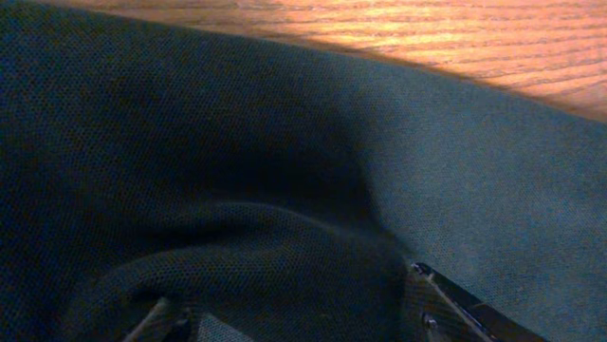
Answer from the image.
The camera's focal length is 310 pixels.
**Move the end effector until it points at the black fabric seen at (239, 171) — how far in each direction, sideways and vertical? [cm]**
left 2.2 centimeters, up 2.5 centimeters

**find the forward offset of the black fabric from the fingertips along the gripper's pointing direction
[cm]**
2.5 centimeters

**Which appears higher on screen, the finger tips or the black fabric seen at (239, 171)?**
the black fabric seen at (239, 171)

